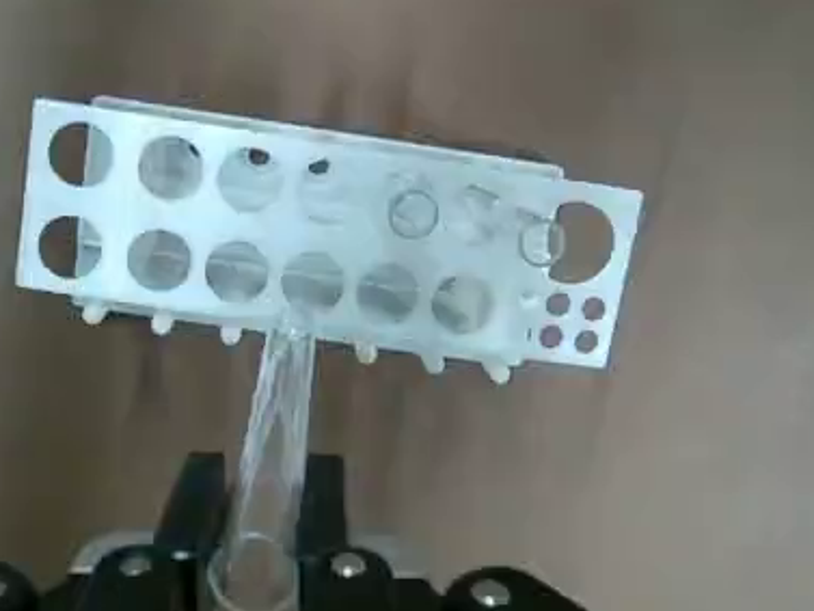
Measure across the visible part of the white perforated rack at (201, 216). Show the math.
Physical size ≈ 22.0 cm
Opposite edges: (27, 200), (623, 287)
Size in the image = √((623 - 27)² + (287 - 200)²) = 602 px
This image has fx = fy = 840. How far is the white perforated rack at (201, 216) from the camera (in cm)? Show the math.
Distance = focal length · physical size / size in the image = 840 · 22.0 / 602 = 30.7 cm
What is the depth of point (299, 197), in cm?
29.8
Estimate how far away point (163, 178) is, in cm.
30.4
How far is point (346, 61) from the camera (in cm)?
38.6
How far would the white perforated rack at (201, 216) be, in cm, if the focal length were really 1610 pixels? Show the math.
Distance = focal length · physical size / size in the image = 1610 · 22.0 / 602 = 58.8 cm
